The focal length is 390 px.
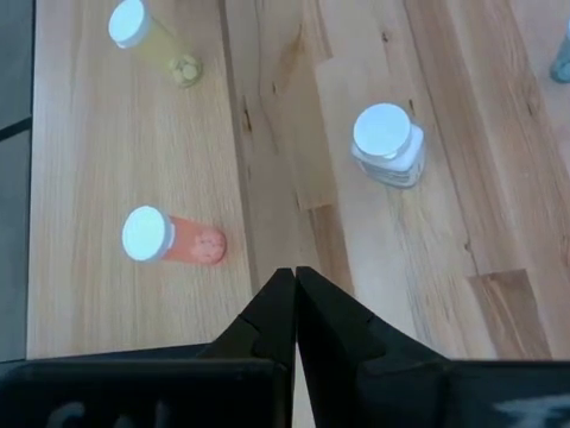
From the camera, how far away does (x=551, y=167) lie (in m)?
0.310

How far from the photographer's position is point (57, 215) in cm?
28.8

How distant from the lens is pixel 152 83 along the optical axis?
0.915 ft

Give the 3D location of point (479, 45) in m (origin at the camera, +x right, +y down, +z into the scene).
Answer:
(0.168, -0.146, 0.346)

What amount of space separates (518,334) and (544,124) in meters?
0.164

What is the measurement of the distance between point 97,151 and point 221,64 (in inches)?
4.62

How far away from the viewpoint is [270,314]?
0.075 meters

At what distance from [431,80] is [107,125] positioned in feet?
0.922

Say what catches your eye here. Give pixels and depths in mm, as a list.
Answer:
- orange bottle (172,239): 184 mm

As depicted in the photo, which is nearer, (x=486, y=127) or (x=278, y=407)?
(x=278, y=407)

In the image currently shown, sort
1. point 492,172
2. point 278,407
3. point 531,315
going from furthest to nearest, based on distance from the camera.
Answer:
point 492,172
point 531,315
point 278,407

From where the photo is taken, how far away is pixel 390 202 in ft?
1.143

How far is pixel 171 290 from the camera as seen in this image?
0.239 m

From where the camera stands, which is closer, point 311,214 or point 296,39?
point 311,214

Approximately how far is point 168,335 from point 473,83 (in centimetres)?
31.8

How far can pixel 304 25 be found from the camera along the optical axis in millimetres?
415

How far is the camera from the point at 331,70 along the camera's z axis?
1.289 ft

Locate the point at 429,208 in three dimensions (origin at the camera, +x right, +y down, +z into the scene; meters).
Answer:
(0.121, -0.004, 0.335)
